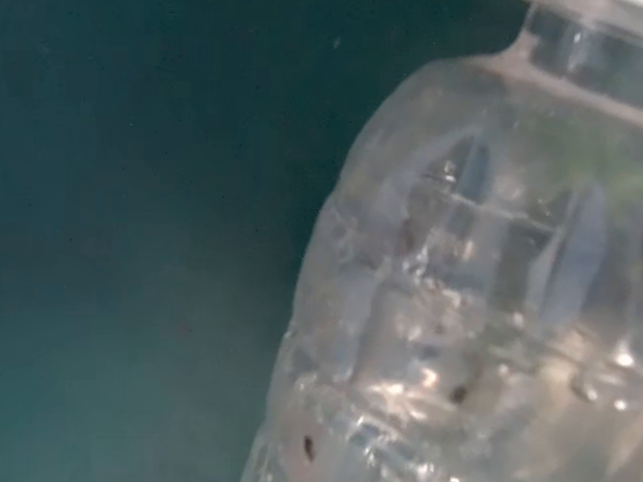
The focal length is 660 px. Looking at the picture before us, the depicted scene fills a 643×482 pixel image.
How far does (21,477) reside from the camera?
164mm

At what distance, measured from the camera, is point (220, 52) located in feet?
0.407

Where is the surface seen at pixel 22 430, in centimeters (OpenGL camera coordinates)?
(-6.9, -4.1, -15.9)

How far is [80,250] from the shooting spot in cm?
14.2

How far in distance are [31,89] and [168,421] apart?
72mm

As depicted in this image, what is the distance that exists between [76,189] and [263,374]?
0.173 feet

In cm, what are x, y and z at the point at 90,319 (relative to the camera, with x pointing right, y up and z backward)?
(-4.9, -1.6, -14.7)

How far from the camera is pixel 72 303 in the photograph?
146mm

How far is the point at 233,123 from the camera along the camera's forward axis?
0.128 m

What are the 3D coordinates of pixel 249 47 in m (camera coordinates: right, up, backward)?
(-0.013, 0.033, -0.123)

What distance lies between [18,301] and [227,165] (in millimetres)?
56

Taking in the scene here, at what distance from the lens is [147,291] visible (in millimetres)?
143

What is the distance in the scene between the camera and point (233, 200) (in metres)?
0.133

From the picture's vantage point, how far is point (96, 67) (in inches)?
5.07

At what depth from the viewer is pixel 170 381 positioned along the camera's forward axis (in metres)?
0.149
